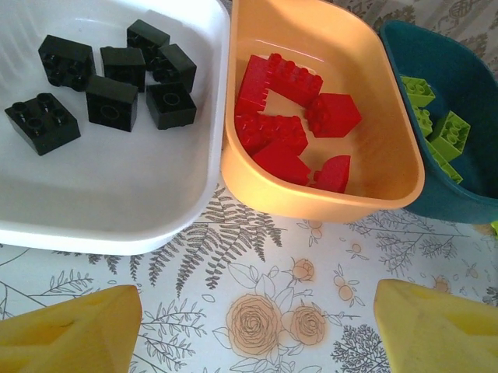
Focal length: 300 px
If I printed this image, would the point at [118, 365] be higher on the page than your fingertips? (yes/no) no
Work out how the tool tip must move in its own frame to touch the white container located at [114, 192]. 0.101 m left, 0.027 m down, 0.125 m forward
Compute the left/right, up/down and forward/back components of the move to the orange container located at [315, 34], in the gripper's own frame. 0.070 m right, 0.079 m up, 0.319 m forward
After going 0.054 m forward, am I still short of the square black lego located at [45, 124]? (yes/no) yes
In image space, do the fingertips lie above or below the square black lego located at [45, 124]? below
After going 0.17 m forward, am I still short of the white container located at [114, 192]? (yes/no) no
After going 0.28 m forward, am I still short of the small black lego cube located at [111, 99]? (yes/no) no
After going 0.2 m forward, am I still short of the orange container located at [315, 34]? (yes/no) yes
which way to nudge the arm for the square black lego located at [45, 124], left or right left
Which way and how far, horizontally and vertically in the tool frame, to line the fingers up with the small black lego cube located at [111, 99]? 0.103 m left, 0.034 m up
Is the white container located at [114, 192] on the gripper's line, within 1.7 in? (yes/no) no
